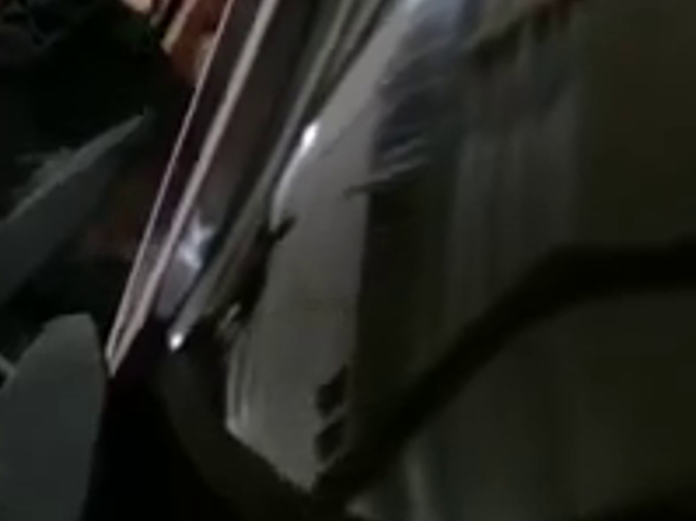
I'd like the distance from the camera to the surface at (x=36, y=71). Answer in centimeters. Tell me briefly.
Around 49.9 cm.
How far off is the surface at (x=89, y=354) from whoever took this picture, in centimeters? Tell me briefly.
It's 9.5 cm away.
closer one? the surface at (x=68, y=466) / the surface at (x=99, y=89)
Tell me briefly.
The surface at (x=68, y=466), I think.
Length of the straight line joining the surface at (x=99, y=89) and the surface at (x=36, y=71), in centimeters? Tell me briefly.
About 3.6 cm.
